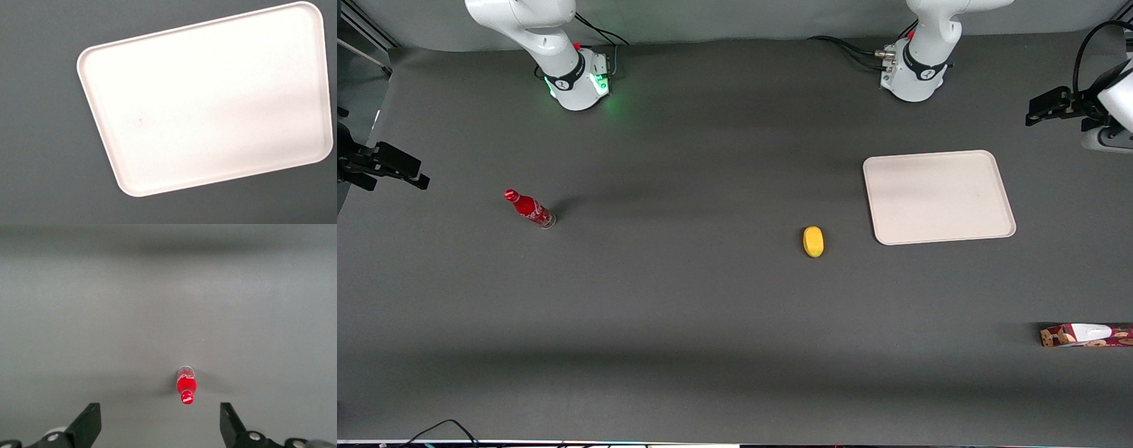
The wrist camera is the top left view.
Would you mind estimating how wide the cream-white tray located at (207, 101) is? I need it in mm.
about 261 millimeters
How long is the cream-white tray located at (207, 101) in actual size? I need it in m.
about 0.375 meters
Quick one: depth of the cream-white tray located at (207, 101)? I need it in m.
about 0.566 meters
